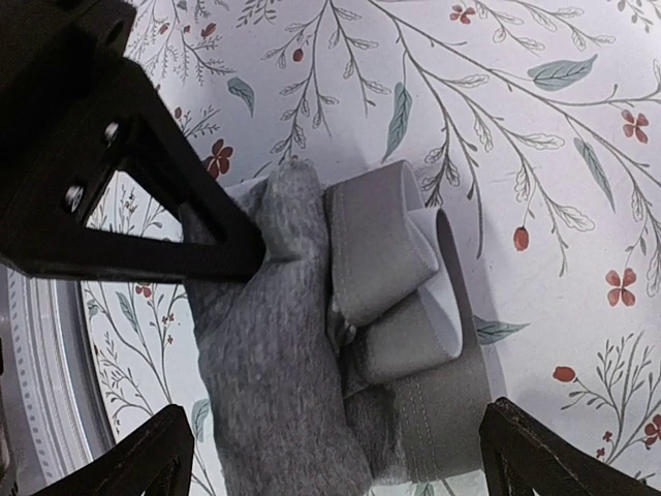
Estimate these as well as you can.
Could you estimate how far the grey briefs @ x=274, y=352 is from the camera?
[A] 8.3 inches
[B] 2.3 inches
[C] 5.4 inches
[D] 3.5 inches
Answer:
D
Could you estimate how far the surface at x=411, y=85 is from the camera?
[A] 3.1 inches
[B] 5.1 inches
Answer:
B
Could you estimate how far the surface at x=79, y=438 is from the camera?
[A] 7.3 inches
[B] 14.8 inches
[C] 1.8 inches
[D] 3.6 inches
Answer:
A
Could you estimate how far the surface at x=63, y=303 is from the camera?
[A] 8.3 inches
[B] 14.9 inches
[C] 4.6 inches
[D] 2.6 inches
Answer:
A
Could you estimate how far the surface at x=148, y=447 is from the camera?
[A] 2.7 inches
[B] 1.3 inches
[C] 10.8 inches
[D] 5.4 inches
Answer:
A
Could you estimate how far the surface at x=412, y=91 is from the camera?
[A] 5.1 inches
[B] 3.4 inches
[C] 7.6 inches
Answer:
A
